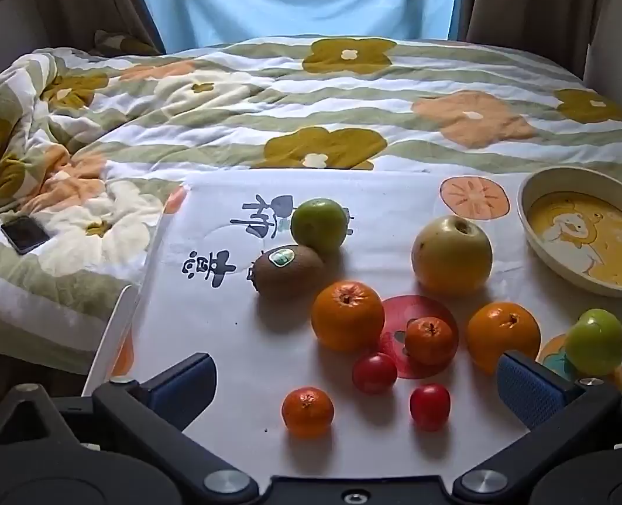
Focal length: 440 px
Given 7 inches, is the spot at 96,361 nearer the camera than that?
nope
Work out which of the spot at 406,377 and the spot at 597,72 is closer to the camera.
Looks like the spot at 406,377.
Camera distance of the spot at 491,70? Answer in inches.
Roughly 43.4 inches.
I want to know how far the spot at 394,52 is from the spot at 406,377. Answer in inches.
Somewhere around 43.8 inches.
Which one is closer to the lens, the spot at 279,366 or the spot at 394,52, in this image?
That's the spot at 279,366.
depth from camera for the spot at 103,92
Answer in inches.
About 42.6 inches.
